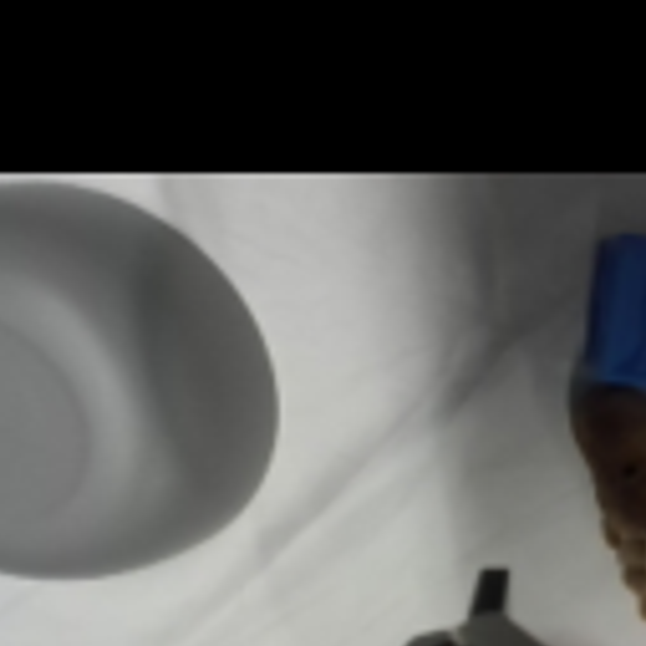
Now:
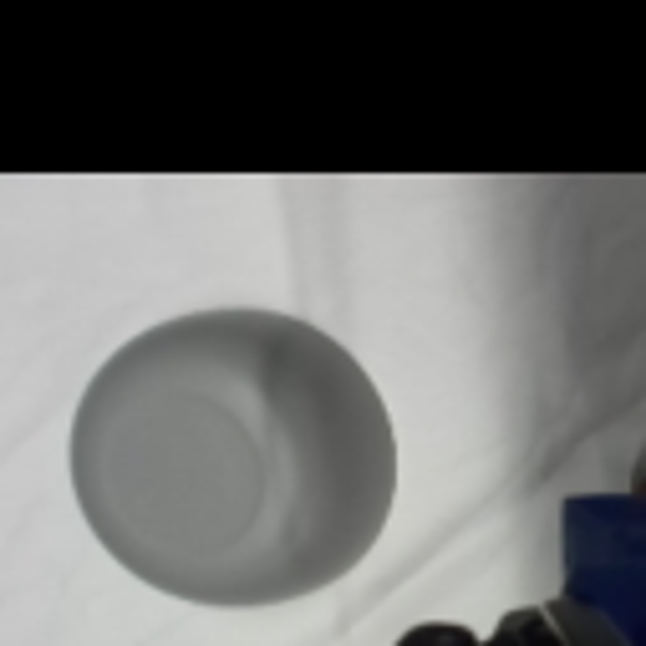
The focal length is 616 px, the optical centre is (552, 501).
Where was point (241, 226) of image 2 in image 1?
out of view
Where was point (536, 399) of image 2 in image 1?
[445, 297]
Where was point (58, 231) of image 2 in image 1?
out of view
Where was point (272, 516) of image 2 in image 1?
[106, 469]
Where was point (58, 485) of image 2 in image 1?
out of view
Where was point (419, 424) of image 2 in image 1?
[298, 336]
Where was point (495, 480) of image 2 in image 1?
[403, 403]
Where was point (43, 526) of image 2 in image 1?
out of view
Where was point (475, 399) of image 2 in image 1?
[367, 300]
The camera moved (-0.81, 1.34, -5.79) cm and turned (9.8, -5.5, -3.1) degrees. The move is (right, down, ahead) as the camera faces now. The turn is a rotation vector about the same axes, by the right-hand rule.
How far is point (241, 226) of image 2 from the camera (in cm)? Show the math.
In image 1: out of view, so can't triangulate
Estimated depth ~ 34.5 cm
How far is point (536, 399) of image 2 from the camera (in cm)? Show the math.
In image 1: (445, 297)
Lens distortion: small
With the camera's turn undone = (445, 297) rotated by (-9.8, 5.5, 3.1) degrees = (516, 407)
Shift in x = 516 - 536 = -20 px
Pixels from centre = 516 - 552 = -36 px
Depth = (focal length * move right - pixels from centre * move ahead) / shift = (616 * (-0.81) - (-36) * (-5.79)) / (-20) = (-498.96 - 208.44) / (-20) = -707.4 / (-20) = 35.4 cm
